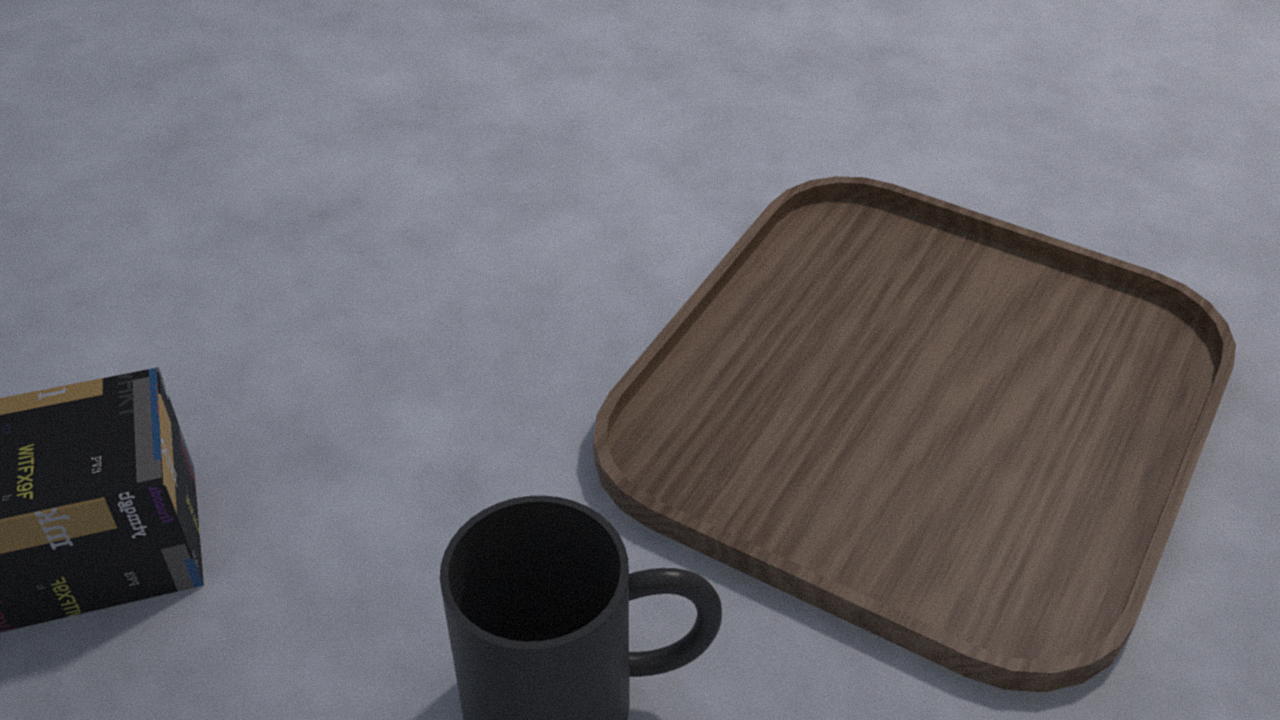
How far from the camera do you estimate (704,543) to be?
0.589 m

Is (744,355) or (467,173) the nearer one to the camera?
(744,355)

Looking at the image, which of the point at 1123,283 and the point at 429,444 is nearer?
the point at 429,444

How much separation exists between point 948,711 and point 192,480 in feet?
1.164

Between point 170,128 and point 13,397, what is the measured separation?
0.312 m

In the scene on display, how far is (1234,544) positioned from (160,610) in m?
0.482

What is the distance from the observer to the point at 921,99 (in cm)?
85.9

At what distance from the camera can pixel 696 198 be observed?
783mm

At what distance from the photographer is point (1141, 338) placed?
0.693 m

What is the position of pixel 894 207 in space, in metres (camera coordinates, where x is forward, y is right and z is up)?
(0.772, 0.150, 0.090)

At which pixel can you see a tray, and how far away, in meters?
(926,427), 0.647 meters

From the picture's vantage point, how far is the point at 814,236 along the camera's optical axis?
753 millimetres

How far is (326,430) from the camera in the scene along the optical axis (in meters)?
0.648

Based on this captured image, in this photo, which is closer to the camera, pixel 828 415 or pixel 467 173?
pixel 828 415

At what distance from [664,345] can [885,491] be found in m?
0.136

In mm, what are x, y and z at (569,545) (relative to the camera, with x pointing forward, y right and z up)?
(513, -28, -72)

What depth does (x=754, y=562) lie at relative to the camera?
0.578m

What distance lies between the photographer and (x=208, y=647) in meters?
0.558
